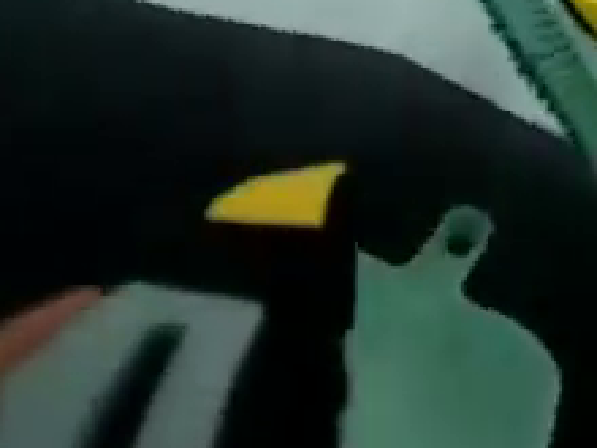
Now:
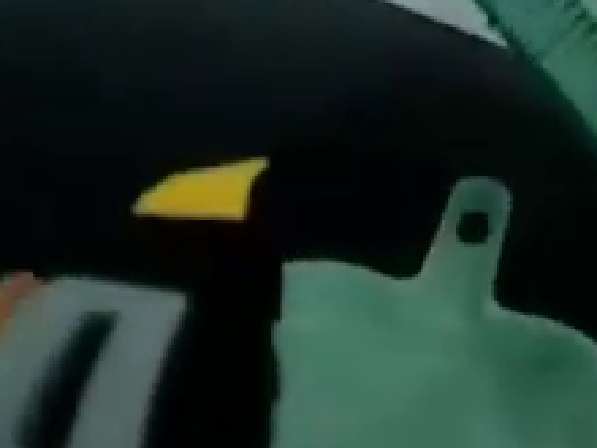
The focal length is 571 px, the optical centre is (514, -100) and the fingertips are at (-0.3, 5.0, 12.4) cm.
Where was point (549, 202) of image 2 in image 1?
[522, 242]
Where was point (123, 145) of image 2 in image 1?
[173, 169]
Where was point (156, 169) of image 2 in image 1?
[226, 177]
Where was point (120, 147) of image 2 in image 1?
[171, 171]
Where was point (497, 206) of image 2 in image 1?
[480, 231]
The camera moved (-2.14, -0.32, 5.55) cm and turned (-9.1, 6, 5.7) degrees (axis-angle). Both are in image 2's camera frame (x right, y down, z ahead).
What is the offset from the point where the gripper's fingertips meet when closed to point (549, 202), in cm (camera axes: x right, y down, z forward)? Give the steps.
Same point in image 1: (522, 242)
Lens distortion: too large to triangulate
Estimated depth: about 31.7 cm
Right of the camera: about 2.1 cm
Down from the camera: about 18.6 cm
Offset = (right, down, depth) - fingertips = (2.1, 18.6, 31.7) - (-0.3, 5.0, 12.4) = (2.4, 13.6, 19.3) cm
Would the fingertips close on that exact spot? no
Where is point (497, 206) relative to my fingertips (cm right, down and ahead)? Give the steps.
Same point in image 1: (480, 231)
Lens distortion: too large to triangulate
Estimated depth: about 25.8 cm
Right of the camera: about -0.9 cm
Down from the camera: about 15.4 cm
Offset = (right, down, depth) - fingertips = (-0.9, 15.4, 25.8) - (-0.3, 5.0, 12.4) = (-0.6, 10.4, 13.4) cm
Would the fingertips close on that exact spot? no
